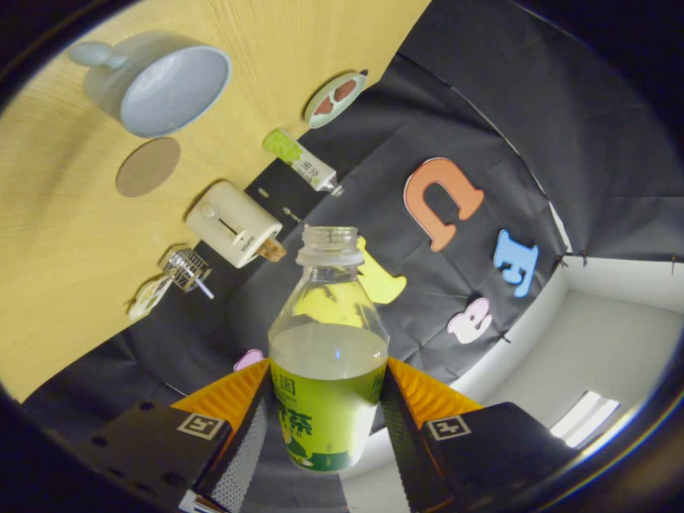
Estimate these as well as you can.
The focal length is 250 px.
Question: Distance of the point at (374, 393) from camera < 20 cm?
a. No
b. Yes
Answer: b. Yes

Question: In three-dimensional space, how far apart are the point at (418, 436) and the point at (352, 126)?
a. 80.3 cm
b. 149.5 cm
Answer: a. 80.3 cm

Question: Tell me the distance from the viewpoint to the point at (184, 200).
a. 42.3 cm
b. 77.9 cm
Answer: a. 42.3 cm

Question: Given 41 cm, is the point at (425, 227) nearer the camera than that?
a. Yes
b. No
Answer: b. No

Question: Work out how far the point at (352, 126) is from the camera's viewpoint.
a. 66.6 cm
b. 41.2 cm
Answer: a. 66.6 cm

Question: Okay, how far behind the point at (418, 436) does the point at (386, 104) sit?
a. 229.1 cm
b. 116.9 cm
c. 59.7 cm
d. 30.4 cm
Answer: c. 59.7 cm

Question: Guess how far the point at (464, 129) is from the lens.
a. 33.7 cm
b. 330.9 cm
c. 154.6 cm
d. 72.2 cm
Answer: d. 72.2 cm

